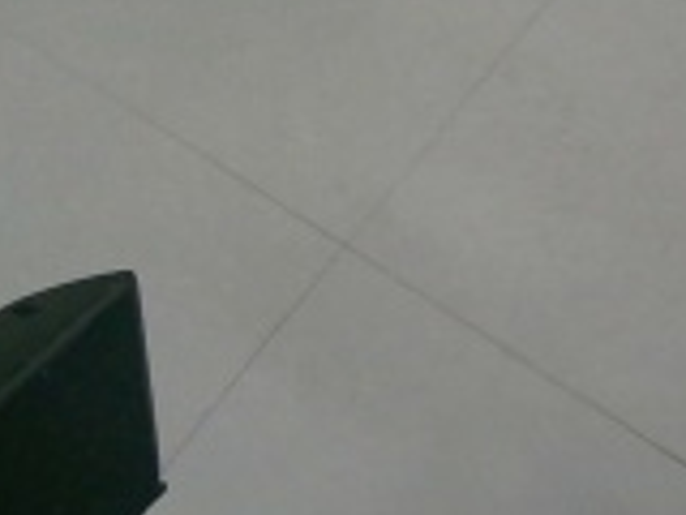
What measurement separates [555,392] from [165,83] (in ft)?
0.394

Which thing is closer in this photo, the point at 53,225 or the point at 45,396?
the point at 45,396

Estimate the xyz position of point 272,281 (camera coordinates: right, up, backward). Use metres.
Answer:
(-0.014, -0.005, -0.201)

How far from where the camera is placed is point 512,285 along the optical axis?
186mm

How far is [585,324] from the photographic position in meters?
0.178

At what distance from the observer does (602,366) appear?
174mm

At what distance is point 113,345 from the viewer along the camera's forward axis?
87 mm

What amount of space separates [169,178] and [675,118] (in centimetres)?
11.3

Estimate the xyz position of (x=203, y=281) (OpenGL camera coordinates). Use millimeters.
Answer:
(-28, -5, -205)

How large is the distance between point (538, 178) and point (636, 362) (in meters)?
0.046

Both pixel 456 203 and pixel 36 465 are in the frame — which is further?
pixel 456 203

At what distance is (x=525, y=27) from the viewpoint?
0.699 ft

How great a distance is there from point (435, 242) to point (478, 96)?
0.037 meters

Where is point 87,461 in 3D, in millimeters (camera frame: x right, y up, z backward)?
(-21, -17, -83)

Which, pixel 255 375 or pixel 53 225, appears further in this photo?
pixel 53 225

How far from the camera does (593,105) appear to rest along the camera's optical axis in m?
0.199

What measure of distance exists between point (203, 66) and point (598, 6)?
0.311 feet

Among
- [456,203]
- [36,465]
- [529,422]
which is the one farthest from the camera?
[456,203]

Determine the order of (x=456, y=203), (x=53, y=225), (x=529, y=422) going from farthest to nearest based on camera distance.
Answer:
(x=53, y=225), (x=456, y=203), (x=529, y=422)

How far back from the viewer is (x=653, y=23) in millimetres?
205

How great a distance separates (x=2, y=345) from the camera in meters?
0.081

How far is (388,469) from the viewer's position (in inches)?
6.95

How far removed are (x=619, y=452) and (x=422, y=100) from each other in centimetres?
9.0
